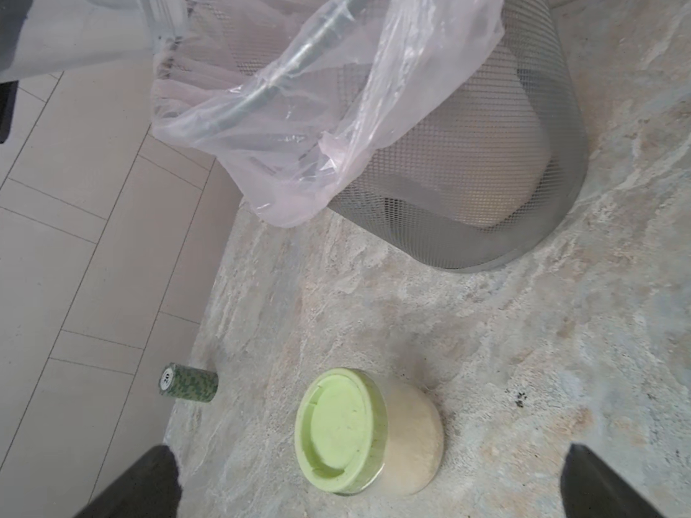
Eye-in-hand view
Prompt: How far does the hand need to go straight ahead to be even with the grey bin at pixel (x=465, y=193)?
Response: 247 millimetres.

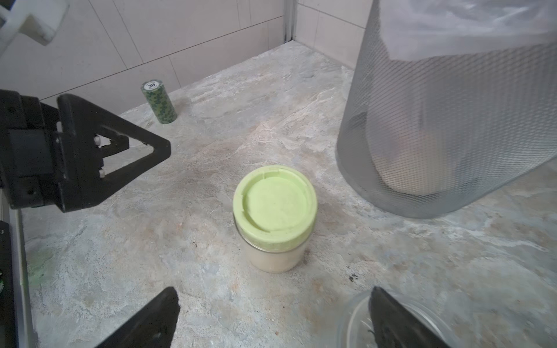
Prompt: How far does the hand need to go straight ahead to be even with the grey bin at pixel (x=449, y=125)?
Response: 126 millimetres.

